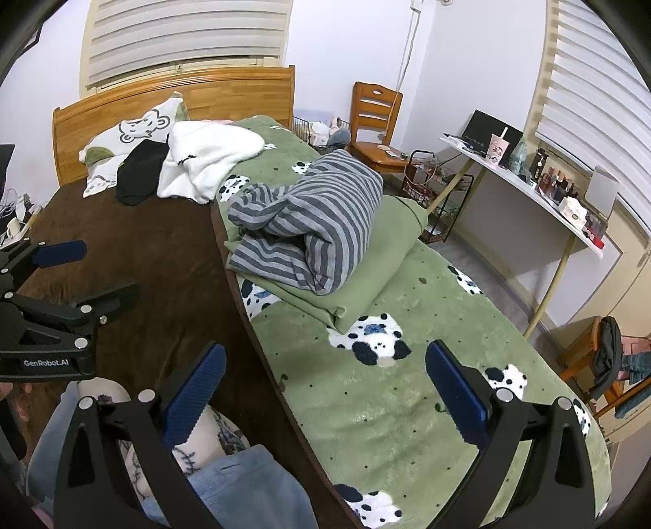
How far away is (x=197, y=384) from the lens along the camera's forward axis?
80 millimetres

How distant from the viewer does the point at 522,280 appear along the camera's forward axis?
1234 mm

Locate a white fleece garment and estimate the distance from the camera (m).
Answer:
[203,159], 0.655 m

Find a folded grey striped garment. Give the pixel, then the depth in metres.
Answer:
[313, 232], 0.292 metres

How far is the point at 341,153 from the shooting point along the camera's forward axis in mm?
451

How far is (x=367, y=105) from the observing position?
1.469m

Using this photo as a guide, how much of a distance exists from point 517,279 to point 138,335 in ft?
6.040

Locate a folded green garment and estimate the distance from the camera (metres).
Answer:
(378, 261), 0.395 metres

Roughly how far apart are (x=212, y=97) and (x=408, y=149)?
4.966ft

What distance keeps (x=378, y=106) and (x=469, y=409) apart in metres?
1.934

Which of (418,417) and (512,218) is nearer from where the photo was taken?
(418,417)

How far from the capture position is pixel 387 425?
0.263m

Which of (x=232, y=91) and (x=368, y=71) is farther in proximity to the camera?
(x=368, y=71)

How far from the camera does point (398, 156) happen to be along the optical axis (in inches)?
59.73

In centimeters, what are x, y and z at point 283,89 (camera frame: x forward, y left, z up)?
(114.1, 23.3, 104.0)

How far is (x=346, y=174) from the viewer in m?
0.378

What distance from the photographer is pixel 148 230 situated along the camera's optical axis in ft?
2.046

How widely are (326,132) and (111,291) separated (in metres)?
1.526

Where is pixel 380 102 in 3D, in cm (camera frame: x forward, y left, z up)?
(149.8, -40.9, 123.9)

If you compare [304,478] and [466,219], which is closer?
[304,478]
